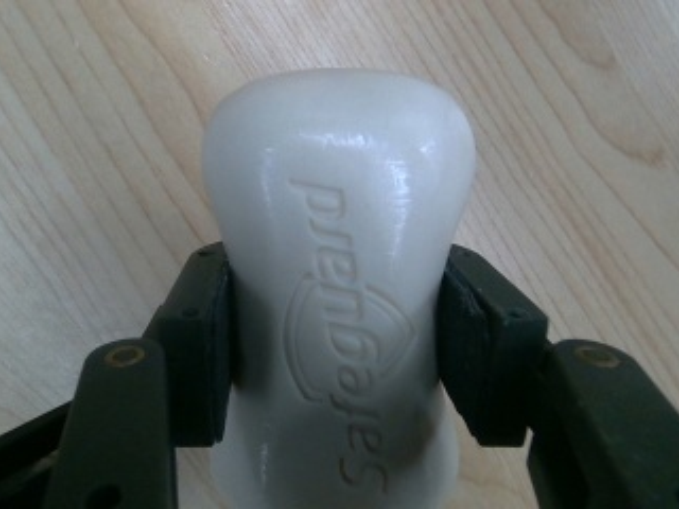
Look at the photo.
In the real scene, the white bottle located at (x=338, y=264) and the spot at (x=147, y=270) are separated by 8 cm, point to point.
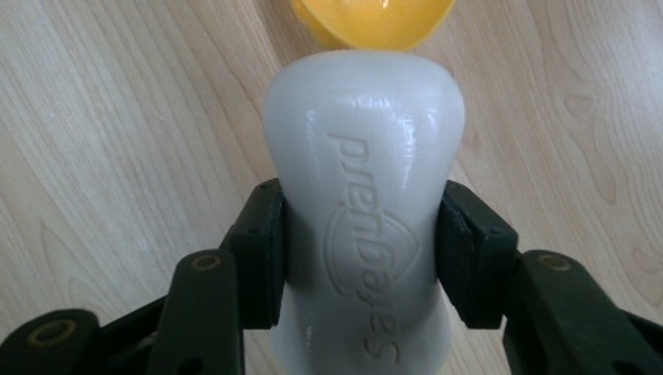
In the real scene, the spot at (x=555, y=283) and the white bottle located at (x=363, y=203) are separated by 4 cm, point to point.
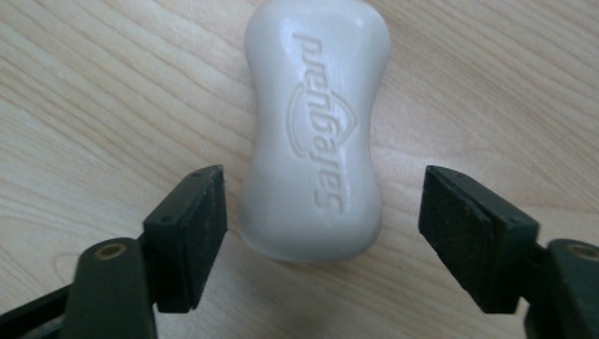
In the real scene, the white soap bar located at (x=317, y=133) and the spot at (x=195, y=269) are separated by 5 cm, point to point.
